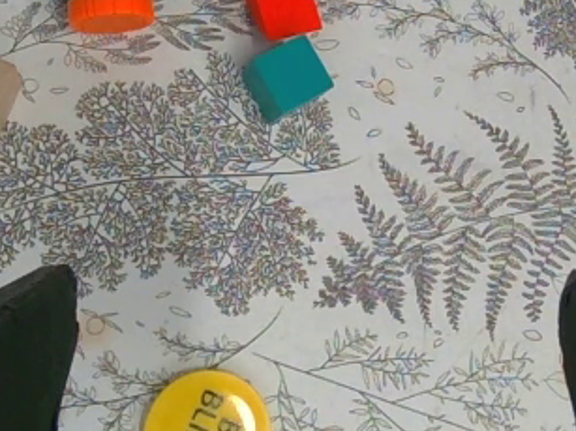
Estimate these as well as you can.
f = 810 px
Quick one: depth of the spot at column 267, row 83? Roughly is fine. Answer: roughly 317 mm
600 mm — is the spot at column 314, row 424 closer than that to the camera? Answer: yes
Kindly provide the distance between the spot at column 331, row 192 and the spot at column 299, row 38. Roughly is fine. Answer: roughly 67 mm
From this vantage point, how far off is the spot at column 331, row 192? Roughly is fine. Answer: roughly 344 mm
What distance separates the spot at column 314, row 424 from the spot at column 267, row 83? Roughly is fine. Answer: roughly 141 mm
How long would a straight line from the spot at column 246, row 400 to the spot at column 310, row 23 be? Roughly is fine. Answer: roughly 155 mm
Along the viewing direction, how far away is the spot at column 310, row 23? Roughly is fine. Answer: roughly 329 mm
